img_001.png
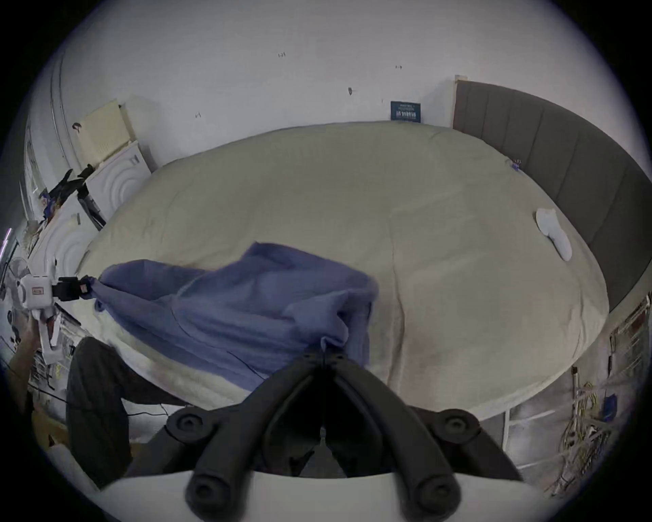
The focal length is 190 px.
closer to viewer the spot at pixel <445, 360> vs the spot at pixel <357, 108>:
the spot at pixel <445, 360>
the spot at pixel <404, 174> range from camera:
384 mm
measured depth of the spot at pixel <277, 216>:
339 mm
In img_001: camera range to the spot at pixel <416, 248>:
253 mm
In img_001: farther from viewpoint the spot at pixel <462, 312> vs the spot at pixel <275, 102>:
the spot at pixel <275, 102>
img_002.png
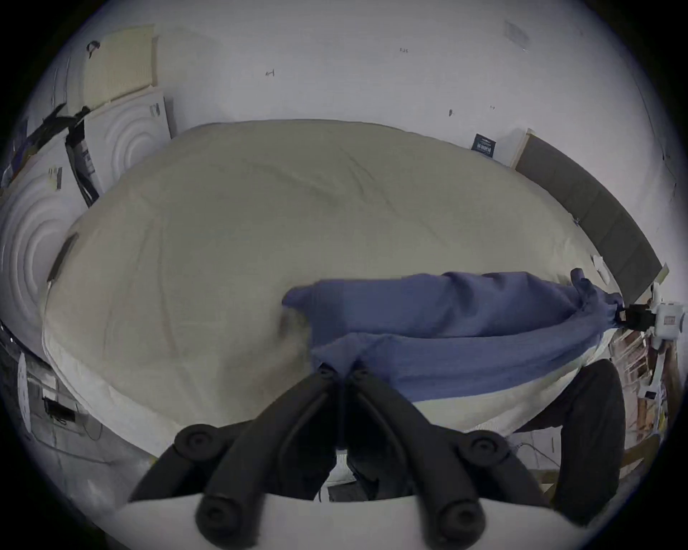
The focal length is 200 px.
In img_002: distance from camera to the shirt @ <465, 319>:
165 mm
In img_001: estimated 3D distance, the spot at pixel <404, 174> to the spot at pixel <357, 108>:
807 mm
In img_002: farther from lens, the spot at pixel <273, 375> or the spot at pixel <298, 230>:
the spot at pixel <298, 230>
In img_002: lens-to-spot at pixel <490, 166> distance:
724 mm
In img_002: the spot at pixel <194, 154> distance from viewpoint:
421 mm
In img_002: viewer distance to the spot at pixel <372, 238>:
251 mm
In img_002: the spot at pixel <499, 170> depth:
723 mm
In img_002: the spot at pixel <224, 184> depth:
305 mm
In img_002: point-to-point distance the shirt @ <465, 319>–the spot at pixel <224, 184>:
414 mm
